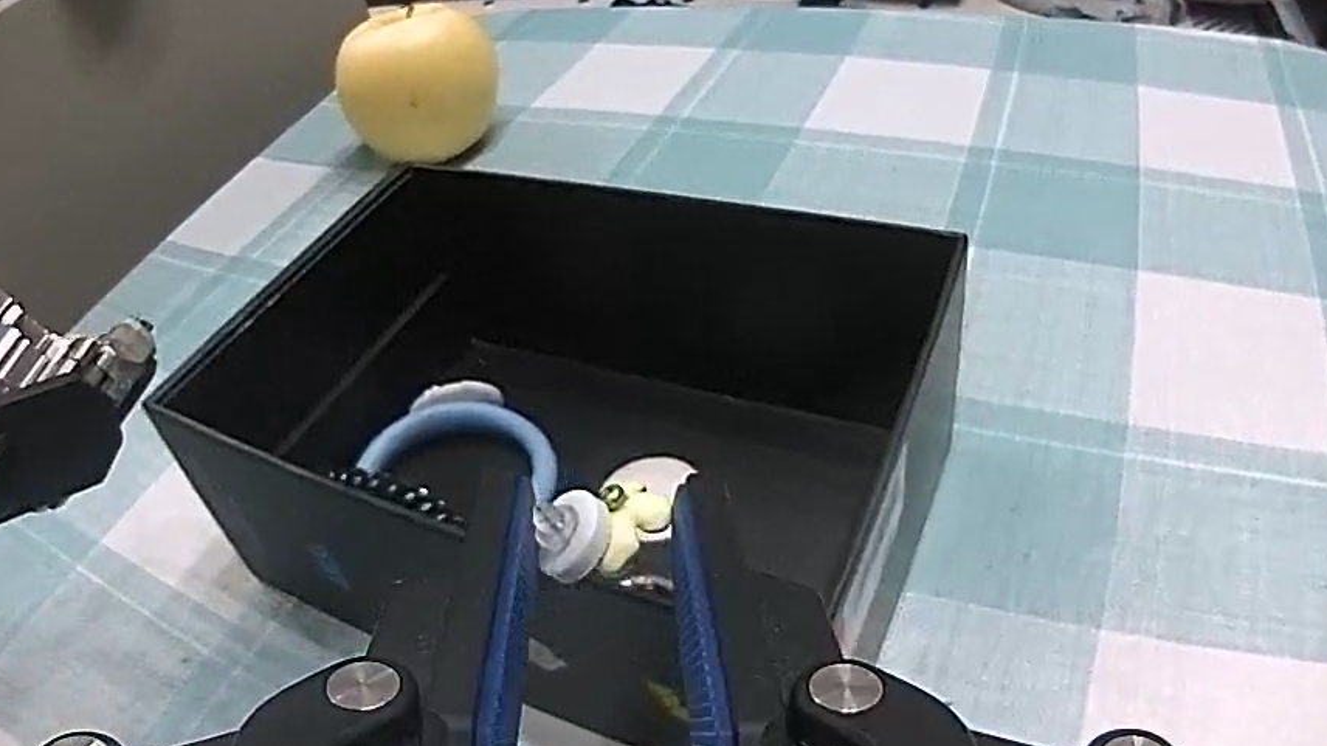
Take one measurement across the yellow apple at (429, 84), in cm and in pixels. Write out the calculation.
True span ~ 7.3 cm
Edge pixels: (335, 84), (496, 84)
Apparent span = 496 - 335 = 161 px
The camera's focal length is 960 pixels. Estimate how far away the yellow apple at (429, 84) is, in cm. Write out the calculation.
Depth = focal length * true span / apparent span = 960 * 7.3 / 161 = 43.5 cm
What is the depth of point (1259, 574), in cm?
19.4
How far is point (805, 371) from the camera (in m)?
0.26
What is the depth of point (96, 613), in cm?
25.2
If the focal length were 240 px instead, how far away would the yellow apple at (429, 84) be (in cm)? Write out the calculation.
Depth = focal length * true span / apparent span = 240 * 7.3 / 161 = 10.9 cm
